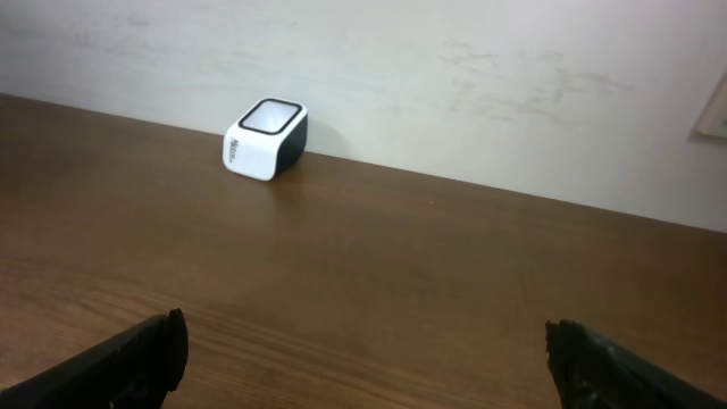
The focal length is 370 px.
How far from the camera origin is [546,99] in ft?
1.737

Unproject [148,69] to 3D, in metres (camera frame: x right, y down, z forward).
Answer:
(-0.380, -0.239, 0.655)

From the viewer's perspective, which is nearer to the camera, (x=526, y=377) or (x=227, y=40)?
(x=526, y=377)

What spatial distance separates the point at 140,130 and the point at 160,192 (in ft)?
0.816

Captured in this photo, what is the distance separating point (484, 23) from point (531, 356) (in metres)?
0.425

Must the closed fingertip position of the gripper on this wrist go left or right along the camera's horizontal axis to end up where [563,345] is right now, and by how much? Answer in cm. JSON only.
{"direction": "right", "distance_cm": 4.9}

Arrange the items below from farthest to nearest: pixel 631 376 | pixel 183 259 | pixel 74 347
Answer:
1. pixel 183 259
2. pixel 74 347
3. pixel 631 376

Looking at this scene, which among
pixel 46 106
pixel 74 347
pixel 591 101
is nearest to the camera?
pixel 74 347

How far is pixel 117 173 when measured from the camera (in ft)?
1.673

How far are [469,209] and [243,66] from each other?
0.432m

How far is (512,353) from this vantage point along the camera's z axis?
313 mm

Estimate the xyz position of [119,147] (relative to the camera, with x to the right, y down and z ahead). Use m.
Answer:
(-0.385, -0.090, 0.585)

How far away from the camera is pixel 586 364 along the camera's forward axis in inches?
3.05

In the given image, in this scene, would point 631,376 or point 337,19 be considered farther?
point 337,19

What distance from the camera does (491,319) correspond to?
34.5 cm

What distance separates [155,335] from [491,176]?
58.2 centimetres

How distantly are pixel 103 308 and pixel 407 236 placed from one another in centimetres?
31.2

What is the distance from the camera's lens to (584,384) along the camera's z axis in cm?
7.9

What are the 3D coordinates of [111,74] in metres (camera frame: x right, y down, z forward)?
(-0.459, -0.238, 0.675)

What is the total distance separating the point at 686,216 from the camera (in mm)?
558

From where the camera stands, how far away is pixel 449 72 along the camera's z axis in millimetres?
544

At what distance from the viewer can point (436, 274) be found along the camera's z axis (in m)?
0.396

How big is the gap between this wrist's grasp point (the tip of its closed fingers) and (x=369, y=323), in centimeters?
24.1

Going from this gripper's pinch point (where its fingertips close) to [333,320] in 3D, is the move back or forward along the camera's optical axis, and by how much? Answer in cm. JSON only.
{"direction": "forward", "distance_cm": 22.8}

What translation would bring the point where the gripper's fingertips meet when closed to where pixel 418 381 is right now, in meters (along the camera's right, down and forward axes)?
(0.045, 0.101, 0.185)

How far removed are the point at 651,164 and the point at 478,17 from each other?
0.332 meters

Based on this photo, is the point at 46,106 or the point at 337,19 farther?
the point at 46,106
